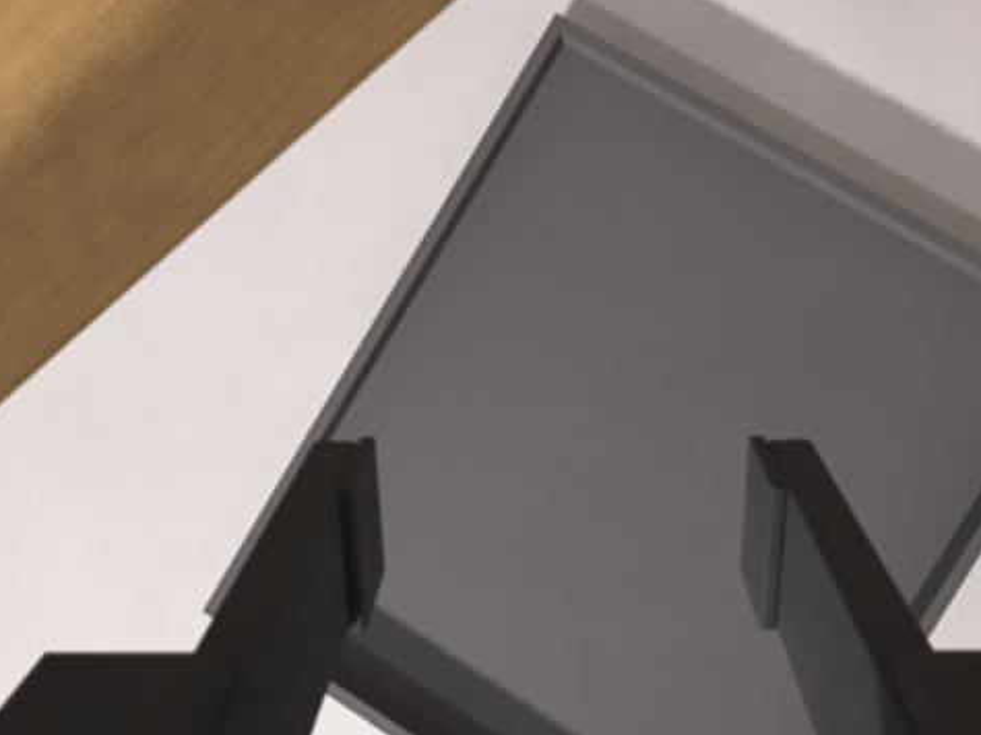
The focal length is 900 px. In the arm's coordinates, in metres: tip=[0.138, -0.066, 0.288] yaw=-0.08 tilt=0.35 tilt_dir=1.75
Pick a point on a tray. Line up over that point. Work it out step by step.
Tray: pixel (630, 418)
Spot straight below the gripper: (614, 394)
Gap right in the image ≈ 0.007 m
Gap up in the image ≈ -0.009 m
Image right, in the arm's axes = (cos(yaw), sin(yaw)) = (cos(-0.08), sin(-0.08)) = (0.997, -0.080)
Image up, in the arm's axes = (-sin(yaw), cos(yaw)) = (0.080, 0.997)
Move = gap right × image right + gap up × image up = 0.007 × (0.997, -0.080) + (-0.009) × (0.080, 0.997) = (0.006, -0.010) m
Target = tip + move = (0.138, -0.066) + (0.006, -0.010) = (0.144, -0.076) m
Distance to move = √(0.006² + (-0.010)²) = 0.012 m
Lined up before the move (within 0.02 m)? 0.012 < 0.02, so yes
